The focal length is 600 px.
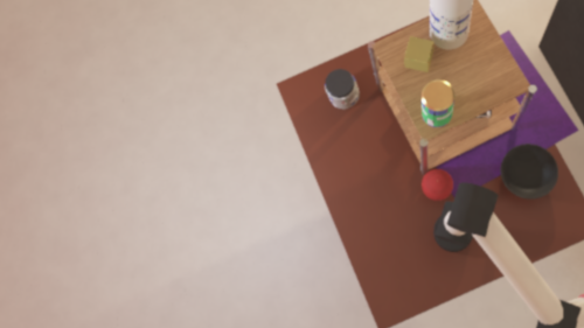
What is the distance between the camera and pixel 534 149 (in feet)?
4.85

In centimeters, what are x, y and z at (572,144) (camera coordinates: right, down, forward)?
(105.7, -7.3, 215.6)

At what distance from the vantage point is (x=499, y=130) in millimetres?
1533

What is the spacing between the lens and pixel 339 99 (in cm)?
157.2

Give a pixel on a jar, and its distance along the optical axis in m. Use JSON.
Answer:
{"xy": [341, 89], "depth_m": 1.556}

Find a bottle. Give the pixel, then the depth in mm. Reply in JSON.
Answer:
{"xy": [451, 0], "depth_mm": 1100}

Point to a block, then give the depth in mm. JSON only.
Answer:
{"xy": [418, 54], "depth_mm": 1271}

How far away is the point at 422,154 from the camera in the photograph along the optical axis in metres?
1.35

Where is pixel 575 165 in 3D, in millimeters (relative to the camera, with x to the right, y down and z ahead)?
(1055, 6, 2137)

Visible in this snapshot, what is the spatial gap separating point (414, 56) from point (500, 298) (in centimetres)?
119.0

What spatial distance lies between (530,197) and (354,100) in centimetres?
52.5

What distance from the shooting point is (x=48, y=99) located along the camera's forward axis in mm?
2686

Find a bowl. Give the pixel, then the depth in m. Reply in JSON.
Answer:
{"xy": [529, 171], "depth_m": 1.494}

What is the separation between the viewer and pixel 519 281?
3.712 ft

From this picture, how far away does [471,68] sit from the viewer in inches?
50.89

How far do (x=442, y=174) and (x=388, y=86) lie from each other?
25.8cm

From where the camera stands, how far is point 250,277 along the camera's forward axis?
2316 millimetres
